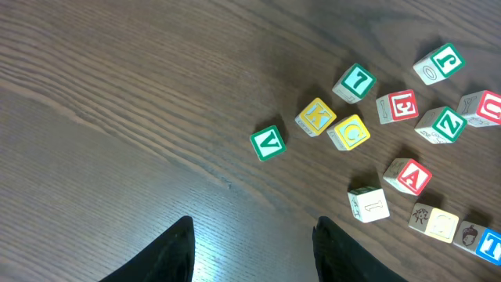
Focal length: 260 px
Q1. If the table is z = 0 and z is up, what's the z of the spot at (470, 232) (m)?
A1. ~0.017 m

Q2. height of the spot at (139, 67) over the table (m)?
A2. ~0.000 m

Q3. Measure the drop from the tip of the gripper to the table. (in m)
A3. ~0.203 m

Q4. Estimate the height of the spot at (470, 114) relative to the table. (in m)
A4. ~0.024 m

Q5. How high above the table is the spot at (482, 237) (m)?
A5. ~0.030 m

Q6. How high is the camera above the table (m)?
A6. ~0.299 m

